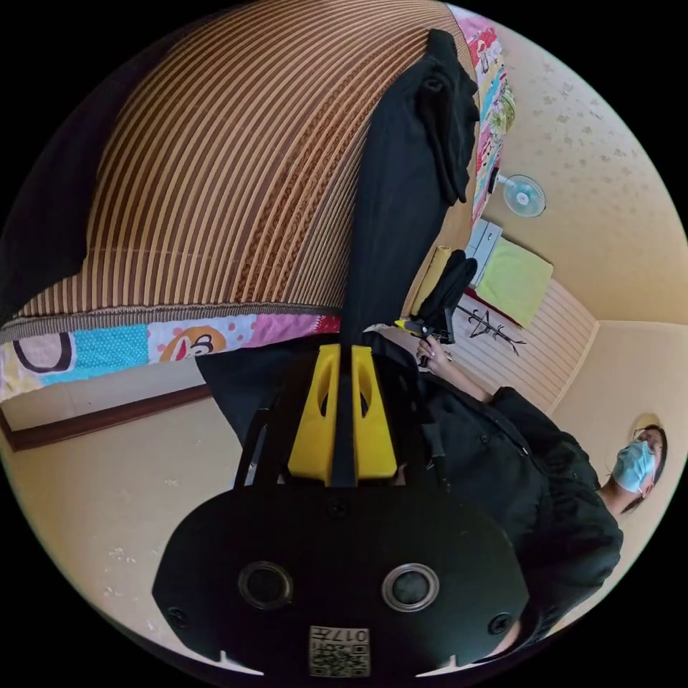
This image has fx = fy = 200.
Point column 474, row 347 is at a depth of 272.6 centimeters.
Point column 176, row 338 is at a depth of 14.7 centimeters.
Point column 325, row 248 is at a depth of 24.8 centimeters.
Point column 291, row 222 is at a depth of 18.3 centimeters.
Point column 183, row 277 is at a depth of 12.3 centimeters.
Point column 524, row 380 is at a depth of 242.2 centimeters.
